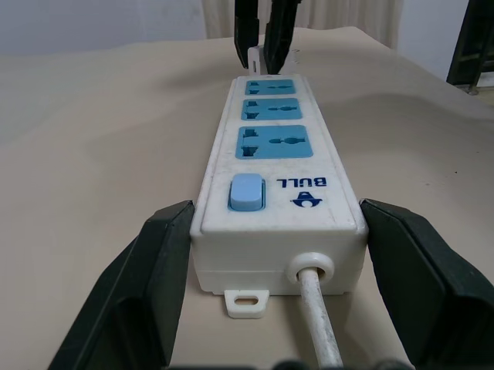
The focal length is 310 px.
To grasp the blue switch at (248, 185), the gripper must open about 1.1 cm.
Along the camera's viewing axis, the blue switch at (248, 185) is 10.4 cm out.
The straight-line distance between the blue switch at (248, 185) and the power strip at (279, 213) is 1.5 cm.
